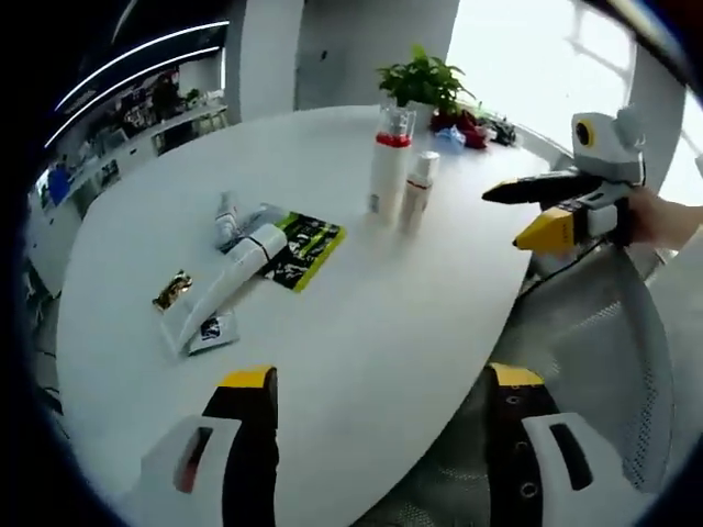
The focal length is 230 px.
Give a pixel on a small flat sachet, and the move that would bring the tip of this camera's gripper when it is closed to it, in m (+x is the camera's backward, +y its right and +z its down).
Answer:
(214, 329), offset (-0.066, -0.161, 0.010)

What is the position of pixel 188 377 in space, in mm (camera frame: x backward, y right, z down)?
(-152, -181, 103)

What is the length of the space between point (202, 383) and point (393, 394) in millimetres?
180

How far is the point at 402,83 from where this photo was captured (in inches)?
27.06

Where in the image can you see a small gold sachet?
(174, 292)

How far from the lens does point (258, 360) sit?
0.601 ft

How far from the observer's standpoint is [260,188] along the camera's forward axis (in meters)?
0.377

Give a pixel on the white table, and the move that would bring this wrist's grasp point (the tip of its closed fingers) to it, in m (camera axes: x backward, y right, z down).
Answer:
(363, 318), offset (-0.106, -0.010, -0.001)

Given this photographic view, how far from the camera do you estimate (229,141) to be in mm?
585

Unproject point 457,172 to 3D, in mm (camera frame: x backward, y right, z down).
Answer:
(-544, 216, -254)

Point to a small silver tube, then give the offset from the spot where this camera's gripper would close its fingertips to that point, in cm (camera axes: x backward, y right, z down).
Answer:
[227, 217], offset (-14.5, -20.1, -12.3)

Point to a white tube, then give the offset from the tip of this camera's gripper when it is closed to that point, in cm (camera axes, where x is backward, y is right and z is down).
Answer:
(226, 283), offset (-8.4, -15.4, -3.6)

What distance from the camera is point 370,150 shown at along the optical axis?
559 mm

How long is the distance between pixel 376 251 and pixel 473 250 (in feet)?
0.497

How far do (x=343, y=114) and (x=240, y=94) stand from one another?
184.1 cm

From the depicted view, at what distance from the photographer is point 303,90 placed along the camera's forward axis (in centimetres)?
248.2

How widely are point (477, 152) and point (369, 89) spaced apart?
2.116 m

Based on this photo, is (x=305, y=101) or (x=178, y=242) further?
(x=305, y=101)

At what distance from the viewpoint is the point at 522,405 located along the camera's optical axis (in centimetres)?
6.6

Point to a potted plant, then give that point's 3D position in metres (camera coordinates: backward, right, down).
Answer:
(423, 79), at (-0.661, 0.187, -0.739)

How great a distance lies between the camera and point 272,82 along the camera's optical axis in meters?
1.784

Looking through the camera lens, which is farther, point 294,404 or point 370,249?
point 370,249

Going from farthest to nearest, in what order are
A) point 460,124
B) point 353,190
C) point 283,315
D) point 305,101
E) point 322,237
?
point 305,101, point 460,124, point 353,190, point 322,237, point 283,315
